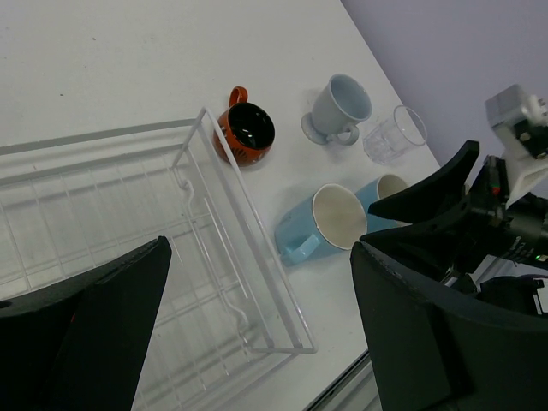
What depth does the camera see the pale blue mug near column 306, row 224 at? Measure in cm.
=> Roughly 38.9 centimetres
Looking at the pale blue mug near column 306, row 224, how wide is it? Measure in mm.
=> Roughly 75 millimetres
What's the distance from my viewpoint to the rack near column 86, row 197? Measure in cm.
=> Roughly 37.4 centimetres
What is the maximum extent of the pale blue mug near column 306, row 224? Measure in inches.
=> Roughly 4.8 inches
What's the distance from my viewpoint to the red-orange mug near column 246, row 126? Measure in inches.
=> Roughly 19.3 inches
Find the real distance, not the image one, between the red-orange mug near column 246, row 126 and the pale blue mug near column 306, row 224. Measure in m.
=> Roughly 0.188 metres
